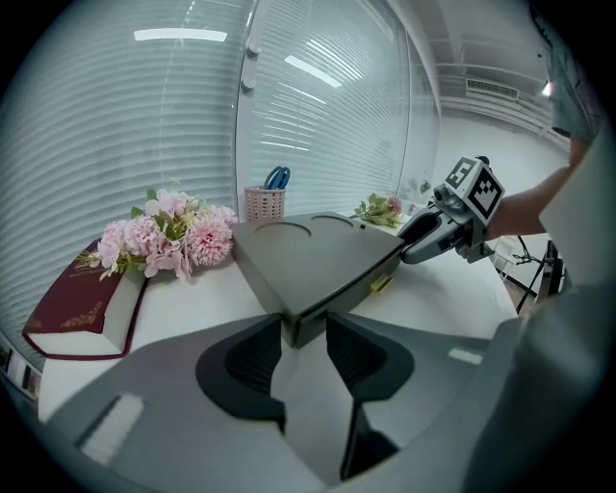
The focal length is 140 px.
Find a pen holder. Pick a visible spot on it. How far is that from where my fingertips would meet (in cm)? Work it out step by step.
Where the fingertips would meet: at (315, 311), depth ≈ 11.0 cm
Pen holder: at (264, 204), depth ≈ 26.4 cm
Forward = object depth - fingertip depth = 26.4 - 11.0 = 15.4 cm
Right of the fingertips ≈ -8.7 cm
Down from the fingertips ≈ -13.0 cm
Total distance = √(forward² + right² + down²) = √(15.4² + (-8.7)² + (-13.0)²) = 22.0 cm
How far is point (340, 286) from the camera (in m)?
0.124
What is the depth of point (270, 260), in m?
0.146
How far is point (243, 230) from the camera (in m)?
0.200
